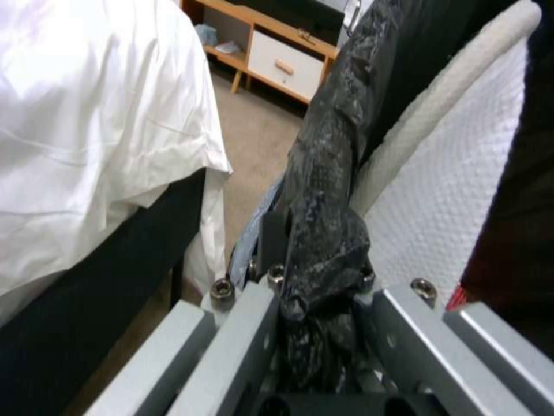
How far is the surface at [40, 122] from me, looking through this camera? Depth: 9.1 inches.
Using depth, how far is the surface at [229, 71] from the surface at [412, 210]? It comes to 82.9 inches.
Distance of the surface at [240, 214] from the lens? Its depth is about 40.9 inches.
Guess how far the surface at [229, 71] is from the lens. 81.1 inches.
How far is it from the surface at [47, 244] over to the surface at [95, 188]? About 2.2 inches, straight-line.
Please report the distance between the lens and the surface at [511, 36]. Around 4.2 inches.
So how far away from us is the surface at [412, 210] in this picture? About 5.1 inches.
